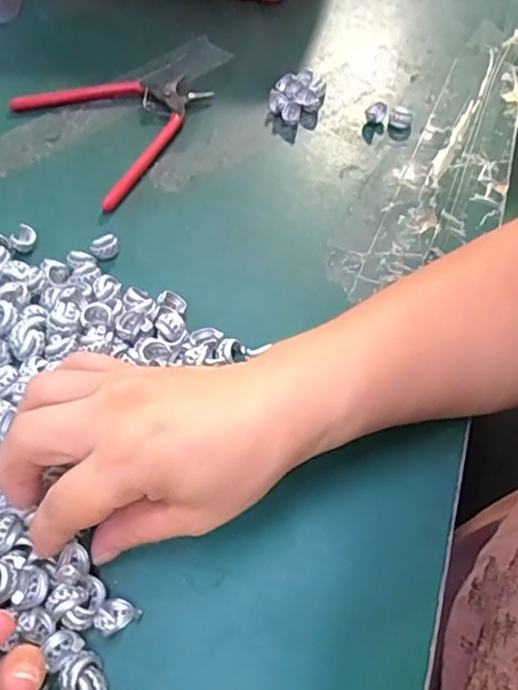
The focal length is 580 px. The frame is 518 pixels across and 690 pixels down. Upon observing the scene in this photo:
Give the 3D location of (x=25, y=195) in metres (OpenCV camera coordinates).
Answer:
(-0.158, -0.101, 0.396)

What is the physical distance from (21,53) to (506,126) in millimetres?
401

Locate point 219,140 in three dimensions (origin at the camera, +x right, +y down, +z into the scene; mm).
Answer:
(-30, -151, 435)

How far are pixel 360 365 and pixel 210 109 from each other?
0.29 m

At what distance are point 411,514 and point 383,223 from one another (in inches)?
7.79

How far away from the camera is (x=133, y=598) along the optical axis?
0.845ft

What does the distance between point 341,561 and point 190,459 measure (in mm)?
101

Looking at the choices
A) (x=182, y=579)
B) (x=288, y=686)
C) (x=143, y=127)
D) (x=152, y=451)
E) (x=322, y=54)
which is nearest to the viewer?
(x=152, y=451)

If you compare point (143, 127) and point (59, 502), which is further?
point (143, 127)

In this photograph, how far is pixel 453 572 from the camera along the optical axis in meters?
0.34

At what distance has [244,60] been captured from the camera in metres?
0.48

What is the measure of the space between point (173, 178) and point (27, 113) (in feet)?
0.45

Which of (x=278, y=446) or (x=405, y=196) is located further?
(x=405, y=196)

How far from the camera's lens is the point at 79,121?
44.4cm

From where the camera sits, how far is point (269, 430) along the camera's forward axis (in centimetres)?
23.2

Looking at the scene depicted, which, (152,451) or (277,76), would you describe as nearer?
(152,451)

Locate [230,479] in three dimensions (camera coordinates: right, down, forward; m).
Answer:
(-0.011, 0.053, 0.225)

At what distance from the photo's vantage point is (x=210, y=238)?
38.1 cm

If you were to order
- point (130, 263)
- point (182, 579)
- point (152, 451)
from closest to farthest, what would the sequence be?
1. point (152, 451)
2. point (182, 579)
3. point (130, 263)

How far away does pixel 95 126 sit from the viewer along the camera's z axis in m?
0.44

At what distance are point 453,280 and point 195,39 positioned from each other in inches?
13.56

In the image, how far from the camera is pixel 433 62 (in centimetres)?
49.2

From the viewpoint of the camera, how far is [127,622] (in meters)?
0.25
